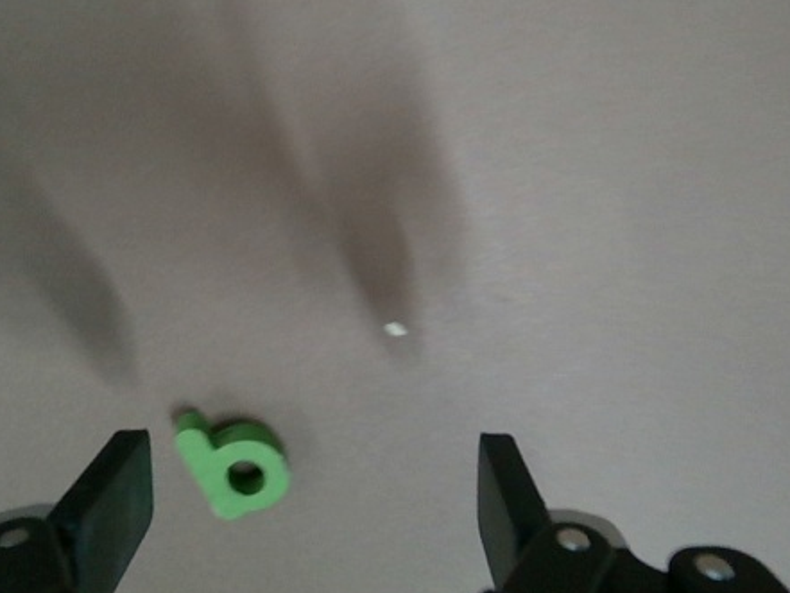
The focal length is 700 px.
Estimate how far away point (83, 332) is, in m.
0.176
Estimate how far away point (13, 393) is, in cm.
18.0
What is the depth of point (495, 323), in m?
0.188
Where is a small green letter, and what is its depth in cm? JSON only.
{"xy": [237, 464], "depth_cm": 19.3}
